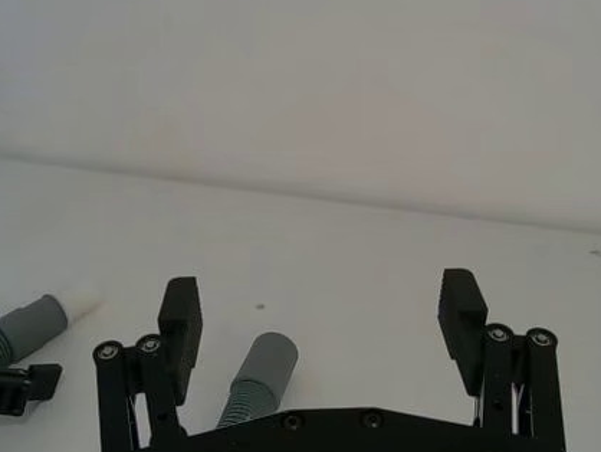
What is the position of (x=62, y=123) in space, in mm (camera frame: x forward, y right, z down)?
(553, -234, -101)

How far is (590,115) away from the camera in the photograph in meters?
0.40

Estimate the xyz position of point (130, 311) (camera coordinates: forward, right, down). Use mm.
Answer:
(385, -116, 58)

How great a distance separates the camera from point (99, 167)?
0.57m

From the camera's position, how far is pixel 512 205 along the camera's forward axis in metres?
0.46

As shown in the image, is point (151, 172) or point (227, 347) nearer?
point (227, 347)

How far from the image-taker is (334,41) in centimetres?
43.2

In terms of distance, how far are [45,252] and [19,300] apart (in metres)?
0.06

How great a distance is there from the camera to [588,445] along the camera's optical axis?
0.29 m

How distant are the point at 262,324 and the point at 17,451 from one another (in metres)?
0.16

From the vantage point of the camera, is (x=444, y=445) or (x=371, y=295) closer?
(x=444, y=445)

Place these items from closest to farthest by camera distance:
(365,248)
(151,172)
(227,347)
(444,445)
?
(444,445) → (227,347) → (365,248) → (151,172)

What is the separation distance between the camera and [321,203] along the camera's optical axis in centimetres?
50.5

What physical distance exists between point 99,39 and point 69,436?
1.108 feet

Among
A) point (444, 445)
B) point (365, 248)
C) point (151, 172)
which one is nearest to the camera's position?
point (444, 445)

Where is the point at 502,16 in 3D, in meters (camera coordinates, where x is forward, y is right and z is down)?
(0.385, 0.139, -0.144)

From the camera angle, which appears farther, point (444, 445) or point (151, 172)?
point (151, 172)

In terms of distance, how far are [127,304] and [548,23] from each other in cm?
34.6

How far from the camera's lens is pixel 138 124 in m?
0.53

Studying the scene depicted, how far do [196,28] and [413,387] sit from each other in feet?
1.07

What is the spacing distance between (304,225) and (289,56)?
137mm

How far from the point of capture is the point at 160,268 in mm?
424

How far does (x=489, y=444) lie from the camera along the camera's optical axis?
10.9 centimetres
